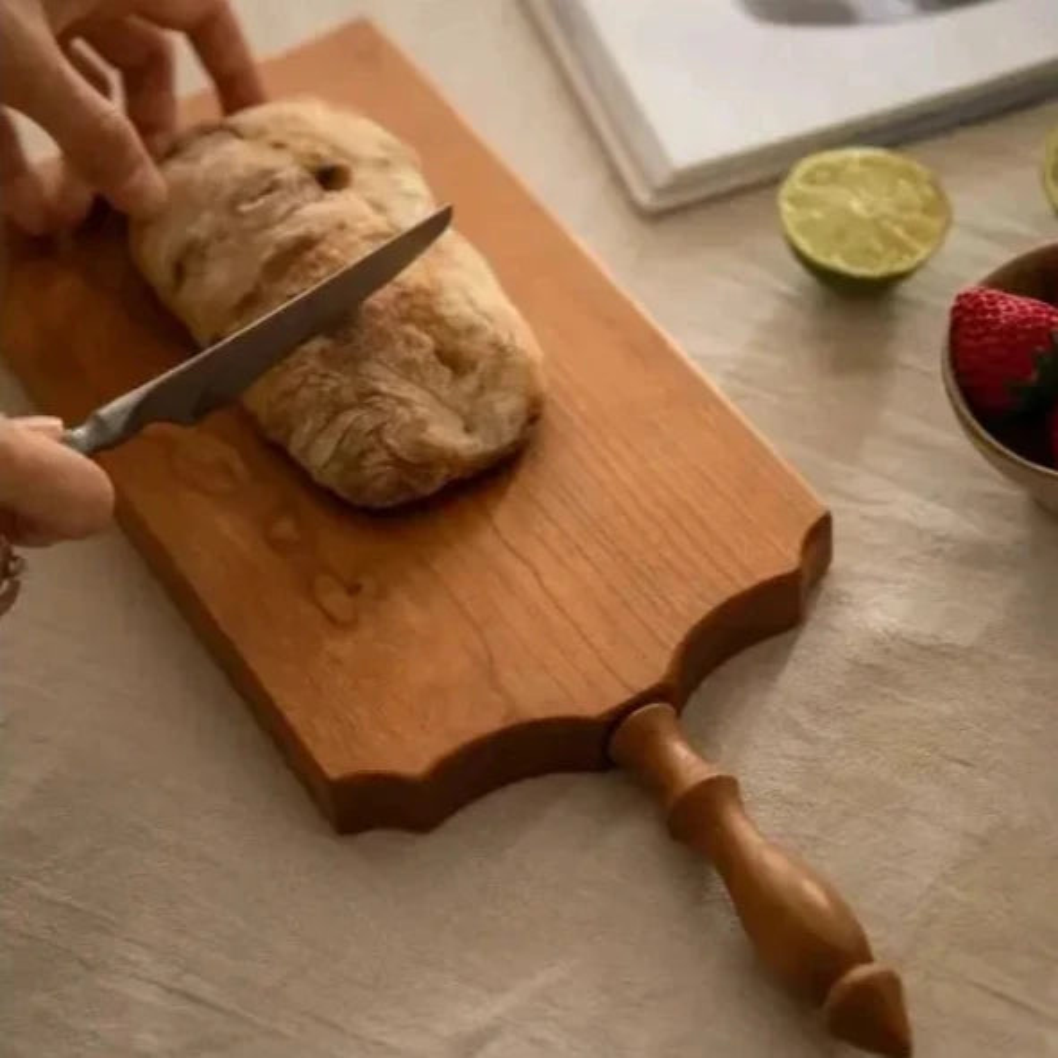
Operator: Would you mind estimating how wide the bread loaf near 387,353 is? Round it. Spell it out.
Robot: eight centimetres
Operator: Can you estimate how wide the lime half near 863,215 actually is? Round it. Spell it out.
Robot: five centimetres
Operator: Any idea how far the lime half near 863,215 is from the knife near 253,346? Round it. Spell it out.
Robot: twenty centimetres
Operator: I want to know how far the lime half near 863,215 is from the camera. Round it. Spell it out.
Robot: ninety-one centimetres
